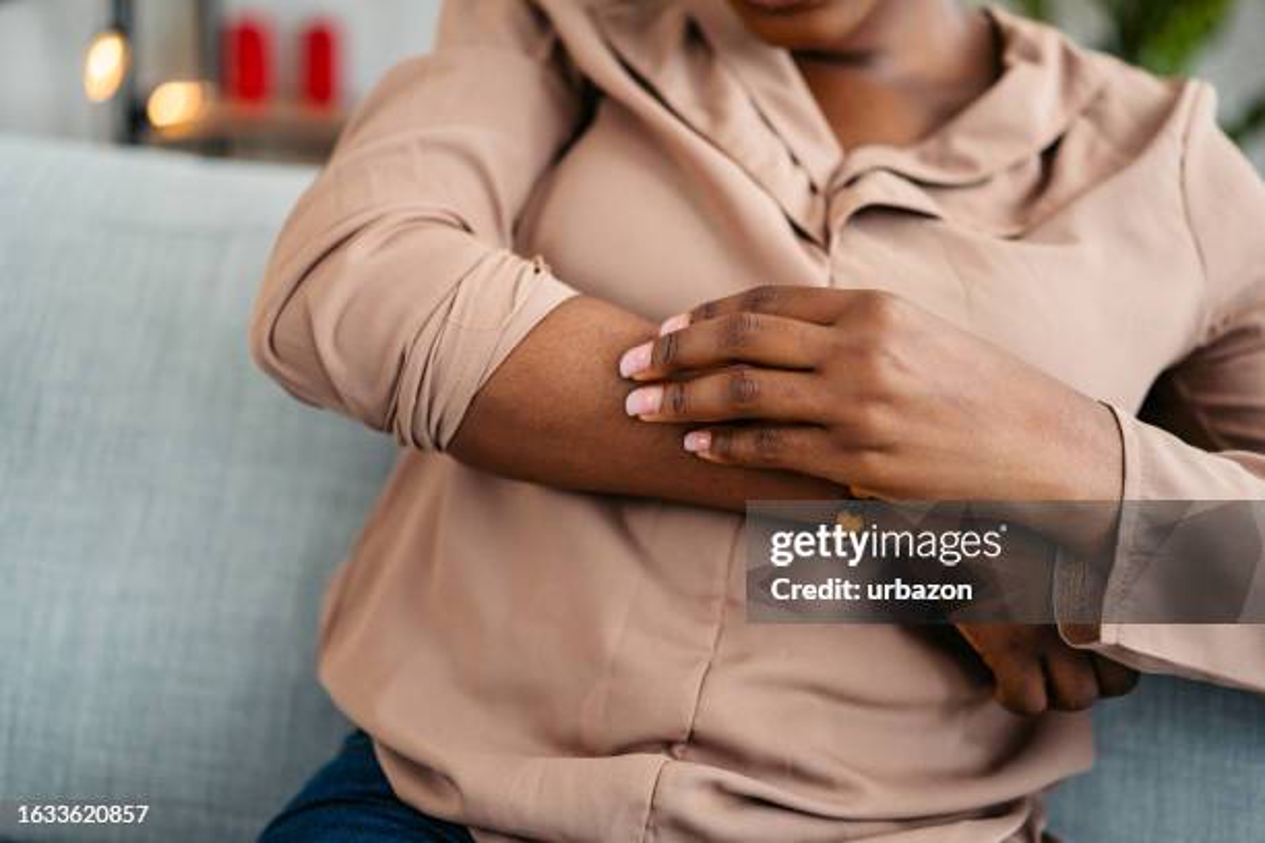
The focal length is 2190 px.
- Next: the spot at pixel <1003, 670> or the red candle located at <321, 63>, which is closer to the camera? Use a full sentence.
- The nearer to the camera, of the spot at pixel <1003, 670> and the red candle located at <321, 63>, is the spot at pixel <1003, 670>.
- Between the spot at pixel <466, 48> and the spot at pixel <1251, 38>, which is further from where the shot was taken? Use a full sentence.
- Between the spot at pixel <1251, 38> and the spot at pixel <466, 48>, the more distant from the lens is the spot at pixel <1251, 38>.
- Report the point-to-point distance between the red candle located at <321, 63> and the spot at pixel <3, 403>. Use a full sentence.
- The actual distance between the red candle located at <321, 63> and the spot at pixel <3, 403> is close to 136.9 cm.
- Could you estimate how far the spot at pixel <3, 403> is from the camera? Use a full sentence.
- Looking through the camera, the spot at pixel <3, 403> is about 94.8 cm away.
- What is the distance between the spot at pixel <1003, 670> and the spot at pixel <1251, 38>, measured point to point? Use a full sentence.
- The spot at pixel <1251, 38> lies at a distance from the spot at pixel <1003, 670> of about 172.7 cm.
